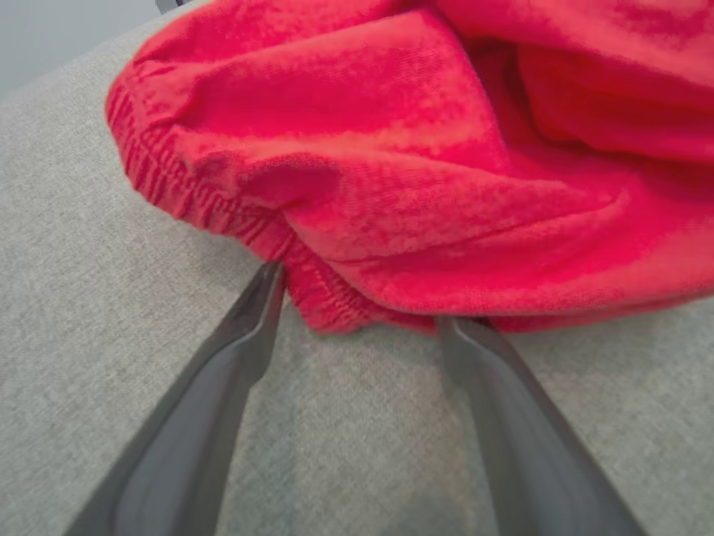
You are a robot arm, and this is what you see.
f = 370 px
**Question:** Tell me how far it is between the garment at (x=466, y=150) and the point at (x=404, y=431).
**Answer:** My estimate is 7.3 centimetres.

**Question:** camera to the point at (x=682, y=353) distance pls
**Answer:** Maybe 10.4 centimetres.

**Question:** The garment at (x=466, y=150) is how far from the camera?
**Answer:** Somewhere near 8.7 centimetres.

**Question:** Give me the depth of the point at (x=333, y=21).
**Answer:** Close to 9.7 centimetres.

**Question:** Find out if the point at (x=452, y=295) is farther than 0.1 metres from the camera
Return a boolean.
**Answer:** false

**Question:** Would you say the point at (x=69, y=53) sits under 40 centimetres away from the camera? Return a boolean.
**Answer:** false

